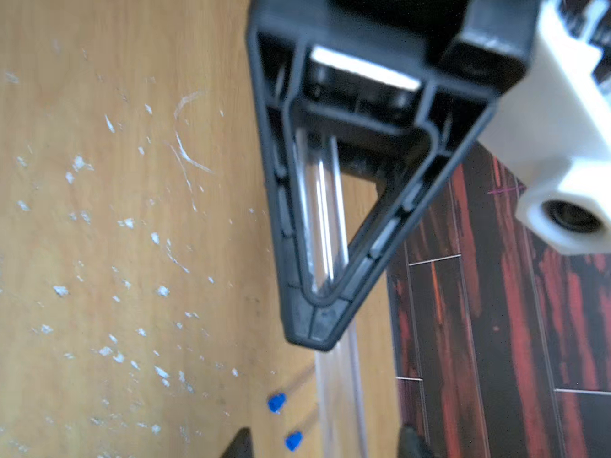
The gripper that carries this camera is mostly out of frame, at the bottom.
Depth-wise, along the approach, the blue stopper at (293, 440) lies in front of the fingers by 203 millimeters.
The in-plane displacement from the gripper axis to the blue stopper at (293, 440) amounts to 36 millimeters left and 281 millimeters down.
